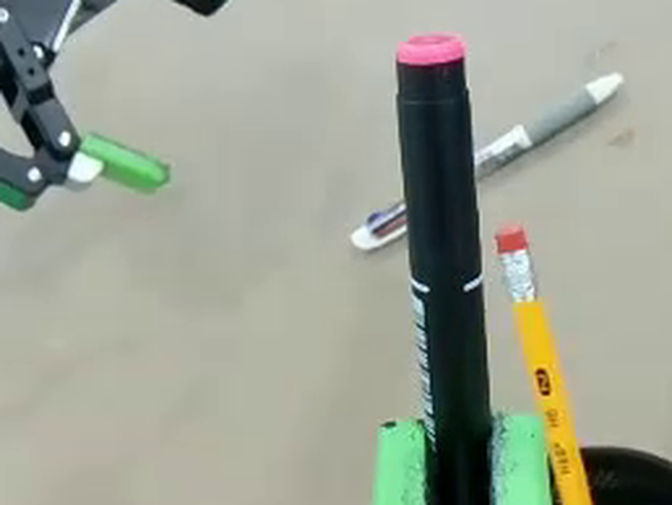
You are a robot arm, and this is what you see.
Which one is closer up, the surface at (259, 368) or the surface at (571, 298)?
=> The surface at (571, 298)
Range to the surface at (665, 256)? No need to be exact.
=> 35cm
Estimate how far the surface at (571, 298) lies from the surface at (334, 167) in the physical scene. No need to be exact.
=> 16cm
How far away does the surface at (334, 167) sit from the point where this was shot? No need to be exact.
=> 47cm
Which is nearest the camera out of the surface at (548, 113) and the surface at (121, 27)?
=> The surface at (548, 113)
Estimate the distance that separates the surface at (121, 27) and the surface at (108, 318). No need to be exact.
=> 27cm
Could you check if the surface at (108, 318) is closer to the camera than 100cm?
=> Yes
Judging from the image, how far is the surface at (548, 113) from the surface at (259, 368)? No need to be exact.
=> 17cm
